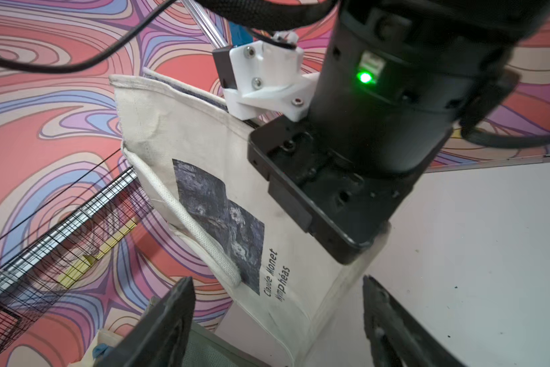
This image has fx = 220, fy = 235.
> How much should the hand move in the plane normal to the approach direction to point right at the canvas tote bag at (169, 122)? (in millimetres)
left: 108 millimetres and up: 20 millimetres
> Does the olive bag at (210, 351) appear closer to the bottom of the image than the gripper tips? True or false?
true
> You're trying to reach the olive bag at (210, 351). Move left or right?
left
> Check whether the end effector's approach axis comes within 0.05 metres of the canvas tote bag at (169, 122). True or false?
false
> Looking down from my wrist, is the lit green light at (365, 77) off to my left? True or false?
false
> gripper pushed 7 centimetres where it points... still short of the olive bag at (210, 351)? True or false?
true
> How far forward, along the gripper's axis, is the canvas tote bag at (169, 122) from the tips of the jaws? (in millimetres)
158 millimetres
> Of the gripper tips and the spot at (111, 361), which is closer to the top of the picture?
the gripper tips
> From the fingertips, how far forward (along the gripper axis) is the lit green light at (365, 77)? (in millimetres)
17 millimetres
